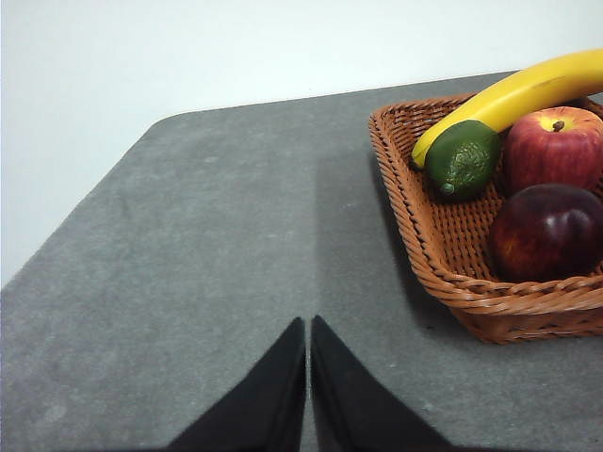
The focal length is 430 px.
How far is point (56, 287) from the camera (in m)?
0.349
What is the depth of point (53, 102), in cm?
70.6
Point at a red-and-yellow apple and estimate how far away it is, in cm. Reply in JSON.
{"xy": [553, 145], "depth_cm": 29.9}
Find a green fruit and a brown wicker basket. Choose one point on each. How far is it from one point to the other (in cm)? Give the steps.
Green fruit: at (462, 159), depth ≈ 33.1 cm
Brown wicker basket: at (445, 234), depth ≈ 32.7 cm
Gap across the image ≈ 6.0 cm
Depth gap = 33.1 - 32.7 = 0.4 cm
Distance = √(gap across the image² + depth gap²) = √(6.0² + 0.4²) = 6.0 cm
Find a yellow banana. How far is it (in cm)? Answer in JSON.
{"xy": [566, 77], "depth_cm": 35.6}
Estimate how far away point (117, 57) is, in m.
0.667
